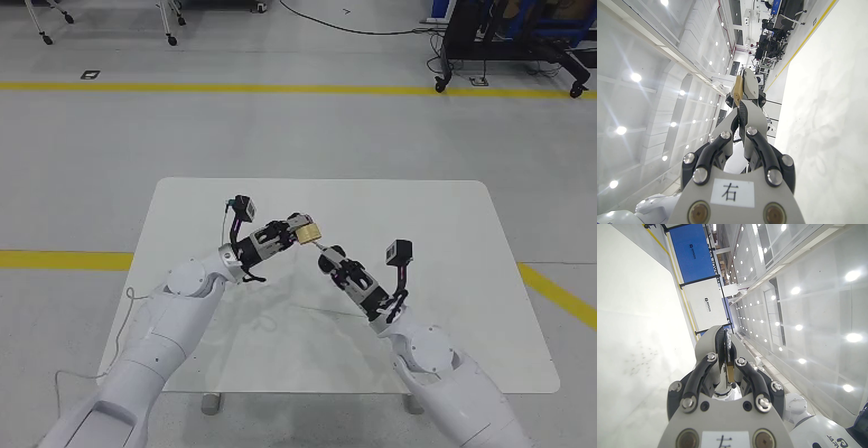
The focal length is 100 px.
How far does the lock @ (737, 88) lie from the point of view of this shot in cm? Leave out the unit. 15.9
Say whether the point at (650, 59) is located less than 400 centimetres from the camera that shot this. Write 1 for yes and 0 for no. 1
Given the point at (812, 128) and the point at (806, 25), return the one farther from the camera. point at (806, 25)
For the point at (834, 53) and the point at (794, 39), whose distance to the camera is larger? point at (794, 39)
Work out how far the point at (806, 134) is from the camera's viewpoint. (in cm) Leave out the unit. 30.7
